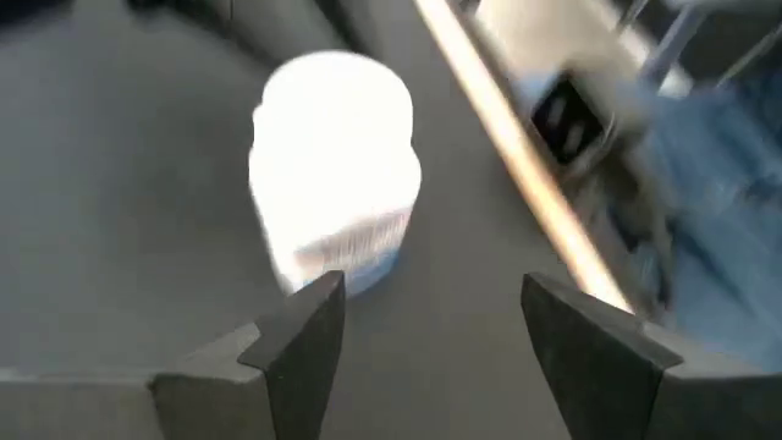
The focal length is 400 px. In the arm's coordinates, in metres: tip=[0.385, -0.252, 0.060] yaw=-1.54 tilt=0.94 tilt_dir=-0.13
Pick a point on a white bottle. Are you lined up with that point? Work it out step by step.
White bottle: at (335, 169)
Spot straight below the gripper: (387, 353)
Offset right in the picture ≈ -0.029 m
Offset up in the picture ≈ 0.029 m
Picture right, in the arm's axes = (cos(yaw), sin(yaw)) = (cos(-1.54), sin(-1.54)) = (0.031, -1.000)
Picture up, in the arm's axes = (-sin(yaw), cos(yaw)) = (1.000, 0.031)
Move = offset right · picture right + offset up · picture up = -0.029 · (0.031, -1.000) + 0.029 · (1.000, 0.031) = (0.028, 0.030) m
Target = tip + move = (0.385, -0.252) + (0.028, 0.030) = (0.413, -0.222) m
Distance to move = √(0.028² + 0.030²) = 0.041 m
Lined up (within 0.02 m)? 0.041 ≥ 0.02, so no
